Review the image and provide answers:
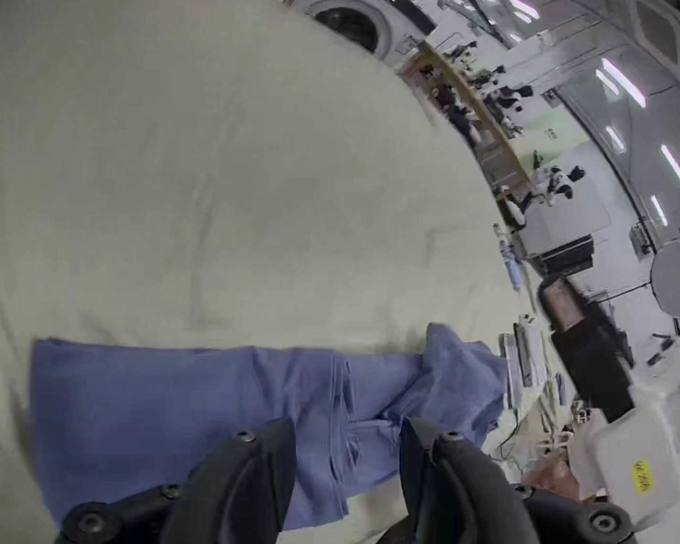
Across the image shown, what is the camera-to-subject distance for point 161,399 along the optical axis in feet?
0.385

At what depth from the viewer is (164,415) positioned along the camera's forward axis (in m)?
0.114

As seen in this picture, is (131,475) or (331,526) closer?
(131,475)

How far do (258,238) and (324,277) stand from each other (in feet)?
0.227

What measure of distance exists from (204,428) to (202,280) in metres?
0.099

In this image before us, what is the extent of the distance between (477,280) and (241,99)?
0.507 m

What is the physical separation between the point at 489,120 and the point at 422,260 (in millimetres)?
1599

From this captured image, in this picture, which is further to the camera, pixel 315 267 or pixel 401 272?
pixel 401 272

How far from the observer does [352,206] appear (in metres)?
0.319

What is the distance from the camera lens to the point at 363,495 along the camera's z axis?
0.184 m

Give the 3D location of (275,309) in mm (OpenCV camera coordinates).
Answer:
(-50, 29, 206)

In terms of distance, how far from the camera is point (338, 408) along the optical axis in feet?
0.564

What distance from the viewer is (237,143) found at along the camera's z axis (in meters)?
0.241

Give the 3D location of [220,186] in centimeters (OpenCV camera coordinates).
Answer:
(-10.1, -7.4, 21.3)

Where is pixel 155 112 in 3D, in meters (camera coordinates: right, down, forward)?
(-0.170, -0.153, 0.191)

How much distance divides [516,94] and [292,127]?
15.074ft

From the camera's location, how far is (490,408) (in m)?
0.264

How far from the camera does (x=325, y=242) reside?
26.8 centimetres

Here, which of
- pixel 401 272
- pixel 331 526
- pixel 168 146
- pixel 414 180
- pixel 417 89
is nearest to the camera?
pixel 331 526

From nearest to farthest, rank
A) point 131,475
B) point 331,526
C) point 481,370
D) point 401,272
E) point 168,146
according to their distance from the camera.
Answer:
point 131,475 < point 331,526 < point 168,146 < point 481,370 < point 401,272

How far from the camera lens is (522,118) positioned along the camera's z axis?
3.979 meters

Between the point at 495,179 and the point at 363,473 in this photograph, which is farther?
the point at 495,179

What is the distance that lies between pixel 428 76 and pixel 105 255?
6.694m
